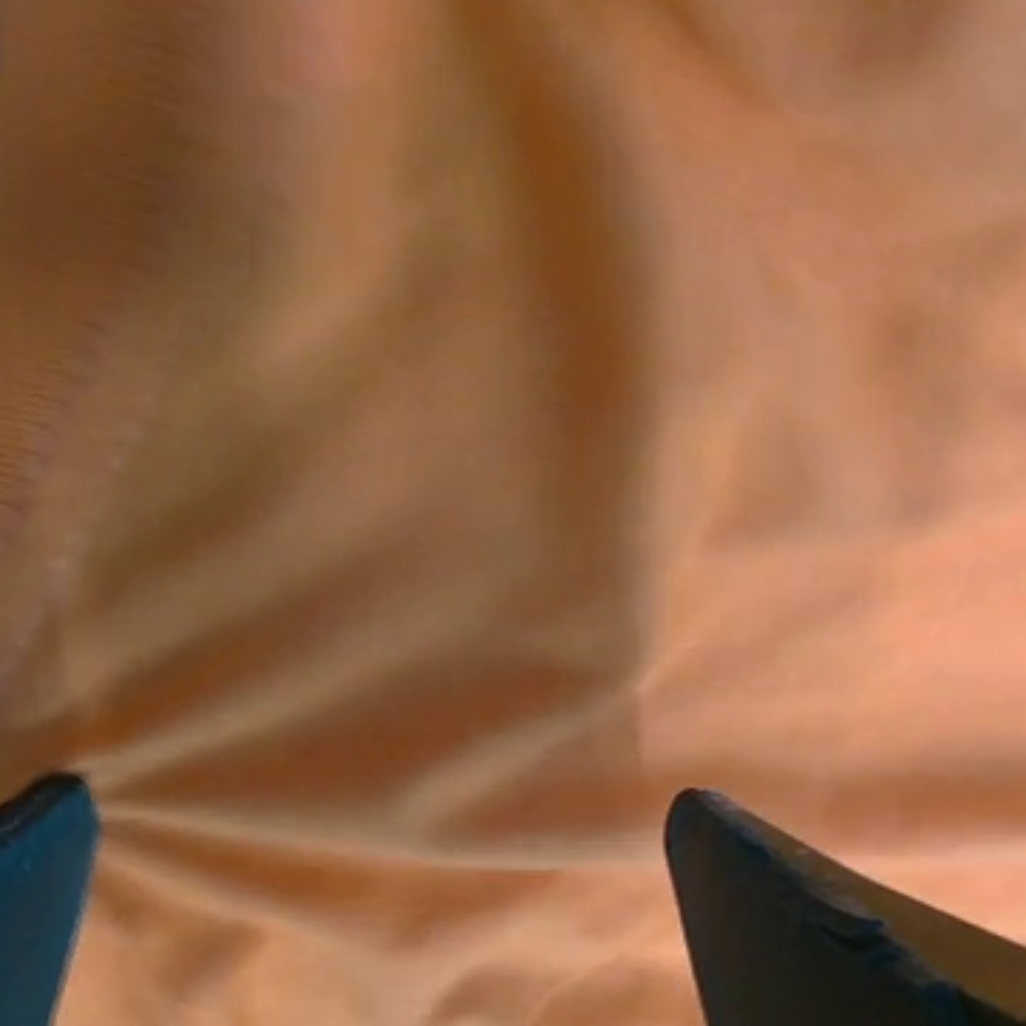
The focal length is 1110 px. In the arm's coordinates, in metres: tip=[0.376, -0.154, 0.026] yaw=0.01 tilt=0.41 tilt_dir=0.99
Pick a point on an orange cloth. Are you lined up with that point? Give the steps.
Orange cloth: at (457, 420)
Spot straight below the gripper: (363, 783)
Offset right in the picture ≈ 0.013 m
Offset up in the picture ≈ 0.049 m
Picture right, in the arm's axes = (cos(yaw), sin(yaw)) = (cos(0.01), sin(0.01)) = (1.000, 0.010)
Picture up, in the arm's axes = (-sin(yaw), cos(yaw)) = (-0.010, 1.000)
Move = offset right * picture right + offset up * picture up = 0.013 * (1.000, 0.010) + 0.049 * (-0.010, 1.000) = (0.013, 0.049) m
Target = tip + move = (0.376, -0.154) + (0.013, 0.049) = (0.389, -0.105) m
Distance to move = sqrt(0.013^2 + 0.049^2) = 0.051 m
Lined up (within 0.02 m)? 0.051 >= 0.02, so no
